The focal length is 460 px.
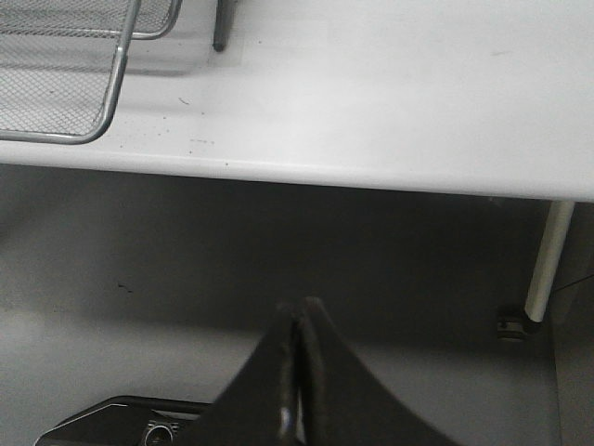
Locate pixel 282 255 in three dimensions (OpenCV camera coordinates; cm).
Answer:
(-2.8, 10.6, 110.7)

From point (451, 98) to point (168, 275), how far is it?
878 millimetres

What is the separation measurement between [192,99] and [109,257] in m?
0.844

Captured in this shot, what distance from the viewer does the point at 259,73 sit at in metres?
0.401

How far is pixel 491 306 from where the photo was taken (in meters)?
1.048

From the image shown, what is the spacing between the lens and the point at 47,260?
1.133 m

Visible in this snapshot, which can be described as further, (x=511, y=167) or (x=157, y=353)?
(x=157, y=353)

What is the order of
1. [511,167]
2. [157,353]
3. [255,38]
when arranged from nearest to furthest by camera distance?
[511,167]
[255,38]
[157,353]

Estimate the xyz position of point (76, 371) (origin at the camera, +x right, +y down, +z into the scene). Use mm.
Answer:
(-490, 357, 1038)

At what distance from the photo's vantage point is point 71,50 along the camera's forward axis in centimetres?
41.6

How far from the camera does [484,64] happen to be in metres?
0.393

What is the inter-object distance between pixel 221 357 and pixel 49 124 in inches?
30.00

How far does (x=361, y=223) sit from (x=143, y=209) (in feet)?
1.802

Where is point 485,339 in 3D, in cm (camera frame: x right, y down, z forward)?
(42.5, 28.2, 102.2)

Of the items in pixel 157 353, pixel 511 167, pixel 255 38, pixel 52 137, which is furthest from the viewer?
pixel 157 353

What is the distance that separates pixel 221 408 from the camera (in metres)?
0.069

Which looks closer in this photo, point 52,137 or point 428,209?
point 52,137

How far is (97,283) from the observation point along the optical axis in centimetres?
110.8

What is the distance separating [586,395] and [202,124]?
0.832 meters

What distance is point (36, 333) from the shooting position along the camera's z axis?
42.24 inches

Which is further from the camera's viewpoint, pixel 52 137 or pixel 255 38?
pixel 255 38

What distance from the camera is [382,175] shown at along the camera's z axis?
1.194 ft

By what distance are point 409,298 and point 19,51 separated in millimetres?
896
